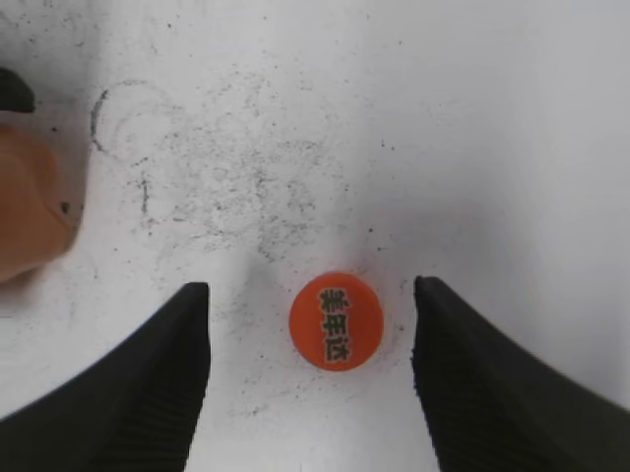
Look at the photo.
<question>What lateral correction lines the TCP up with the orange cap at x=335, y=322?</question>
<answer>I'd say 0.7 cm to the right.</answer>
<question>If we only count the gripper's forward direction, how far is the orange cap at x=335, y=322 from the fingertips?</question>
<answer>1.8 cm from the fingertips.</answer>
<question>What vertical offset, in the gripper frame, lies between the orange cap at x=335, y=322 and the gripper's approach axis?</question>
<answer>Go 1.5 cm down.</answer>
